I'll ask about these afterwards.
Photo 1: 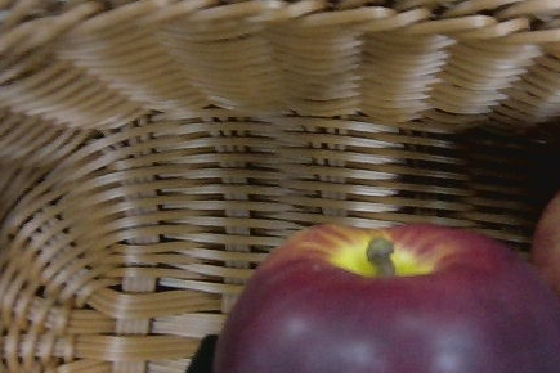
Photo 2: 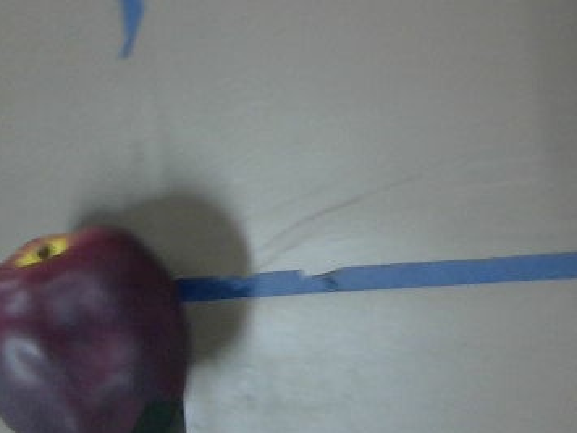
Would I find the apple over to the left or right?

Left

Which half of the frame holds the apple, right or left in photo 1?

Right

